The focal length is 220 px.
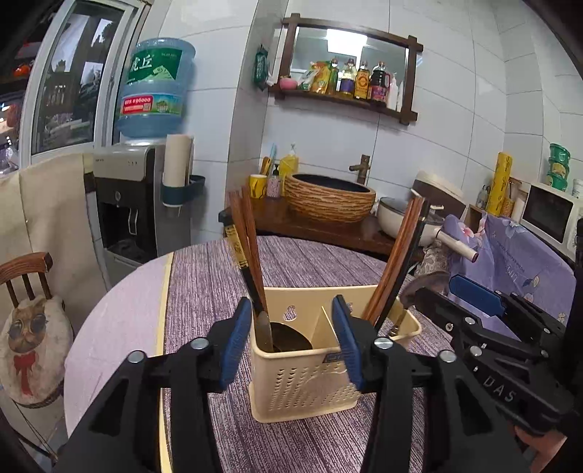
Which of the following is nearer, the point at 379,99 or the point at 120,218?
the point at 120,218

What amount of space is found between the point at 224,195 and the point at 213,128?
0.273 metres

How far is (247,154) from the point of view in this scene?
952 mm

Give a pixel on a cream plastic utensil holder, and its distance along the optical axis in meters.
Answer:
[310, 378], 0.152 meters

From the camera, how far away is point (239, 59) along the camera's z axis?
602 millimetres

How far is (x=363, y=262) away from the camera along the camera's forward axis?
59.3 centimetres

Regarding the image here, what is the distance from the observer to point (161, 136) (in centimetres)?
62.9

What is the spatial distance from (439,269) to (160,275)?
90.5 centimetres

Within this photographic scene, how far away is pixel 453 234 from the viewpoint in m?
0.686

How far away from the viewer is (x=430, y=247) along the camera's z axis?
2.468ft

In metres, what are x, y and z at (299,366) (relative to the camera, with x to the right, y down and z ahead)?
(0.005, 0.084, 0.139)

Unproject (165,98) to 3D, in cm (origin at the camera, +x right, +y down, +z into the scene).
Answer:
(-41.9, -48.3, 53.5)

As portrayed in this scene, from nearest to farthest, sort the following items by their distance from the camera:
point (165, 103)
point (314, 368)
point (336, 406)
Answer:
point (314, 368) < point (336, 406) < point (165, 103)

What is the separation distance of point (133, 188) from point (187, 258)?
353mm

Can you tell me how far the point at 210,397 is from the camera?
0.691ft

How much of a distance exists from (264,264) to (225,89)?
2.195 ft

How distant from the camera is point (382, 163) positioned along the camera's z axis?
1.055m

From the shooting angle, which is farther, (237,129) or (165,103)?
(237,129)
